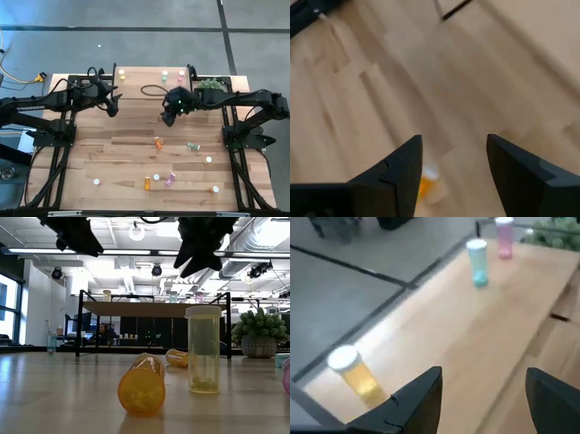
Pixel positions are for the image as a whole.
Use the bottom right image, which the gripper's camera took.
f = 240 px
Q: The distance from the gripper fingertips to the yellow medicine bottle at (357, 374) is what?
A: 0.159 meters
